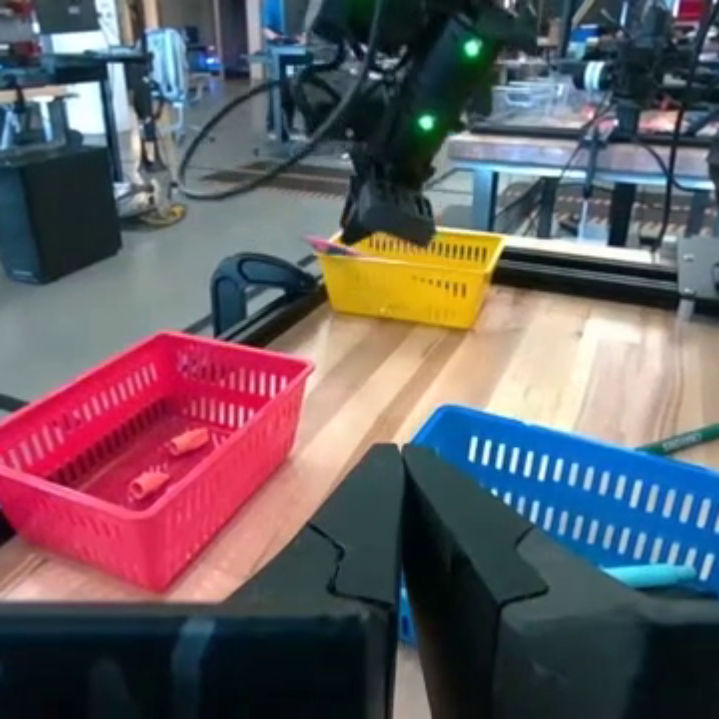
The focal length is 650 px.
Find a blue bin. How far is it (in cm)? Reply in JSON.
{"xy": [636, 508], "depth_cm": 29.3}
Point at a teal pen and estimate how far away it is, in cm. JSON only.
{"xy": [712, 432], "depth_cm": 39.5}
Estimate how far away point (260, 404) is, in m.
0.389
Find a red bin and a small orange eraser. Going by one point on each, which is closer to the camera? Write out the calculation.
Red bin: at (58, 458), depth ≈ 34.0 cm
Small orange eraser: at (192, 440), depth ≈ 38.2 cm
Compare the depths: 34.0 < 38.2
Closer to the camera: red bin
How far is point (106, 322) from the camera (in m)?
2.643
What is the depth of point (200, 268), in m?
3.207
